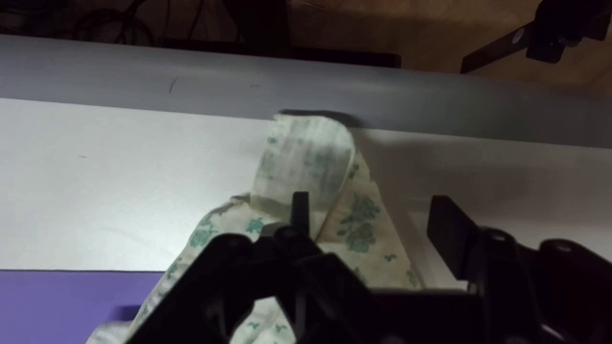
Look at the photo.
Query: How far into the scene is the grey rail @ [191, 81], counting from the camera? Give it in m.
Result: The grey rail @ [191, 81] has a depth from the camera of 0.186 m.
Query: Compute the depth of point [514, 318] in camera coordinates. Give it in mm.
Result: From the lens, point [514, 318] is about 76 mm away.
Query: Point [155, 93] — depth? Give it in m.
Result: Measured from the camera, point [155, 93] is 0.186 m away.
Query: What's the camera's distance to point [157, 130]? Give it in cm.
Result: The estimated depth of point [157, 130] from the camera is 18.8 cm.
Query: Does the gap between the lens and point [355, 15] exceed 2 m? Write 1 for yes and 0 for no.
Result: 0
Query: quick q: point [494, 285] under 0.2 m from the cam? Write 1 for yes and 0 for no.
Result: 1
